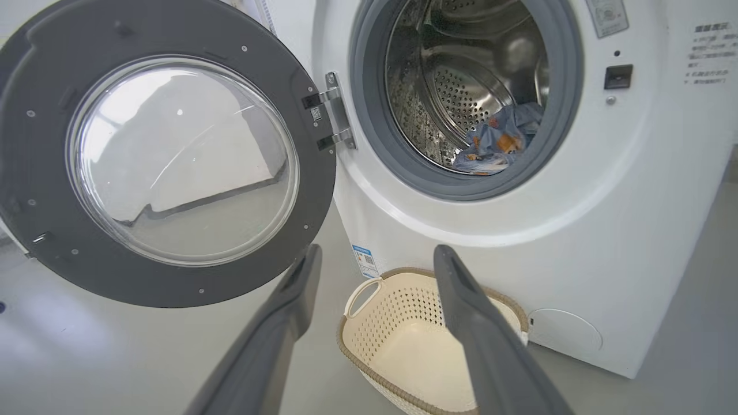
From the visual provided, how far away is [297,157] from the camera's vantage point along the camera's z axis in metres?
0.445

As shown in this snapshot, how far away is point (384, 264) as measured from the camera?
61.7 cm

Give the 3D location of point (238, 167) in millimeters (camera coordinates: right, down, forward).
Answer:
(-193, -58, 407)

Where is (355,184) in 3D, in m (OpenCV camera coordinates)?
(-0.030, -0.043, 0.539)

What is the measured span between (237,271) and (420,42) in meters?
0.585

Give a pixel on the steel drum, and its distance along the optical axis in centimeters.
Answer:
(461, 86), 62.6 centimeters

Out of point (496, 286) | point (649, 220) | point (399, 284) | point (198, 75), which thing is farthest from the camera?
point (399, 284)

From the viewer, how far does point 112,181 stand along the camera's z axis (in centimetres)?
33.4

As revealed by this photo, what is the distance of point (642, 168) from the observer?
0.257 m

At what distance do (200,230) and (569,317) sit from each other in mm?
536

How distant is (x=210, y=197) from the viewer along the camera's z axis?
0.398m

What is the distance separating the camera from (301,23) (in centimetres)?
41.3

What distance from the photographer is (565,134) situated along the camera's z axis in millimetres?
301

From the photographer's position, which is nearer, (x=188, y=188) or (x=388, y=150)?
(x=188, y=188)

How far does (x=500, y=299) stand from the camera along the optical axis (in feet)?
1.375

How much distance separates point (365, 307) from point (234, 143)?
0.353m

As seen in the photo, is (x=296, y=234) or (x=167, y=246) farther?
(x=296, y=234)

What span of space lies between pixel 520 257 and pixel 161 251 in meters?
0.500
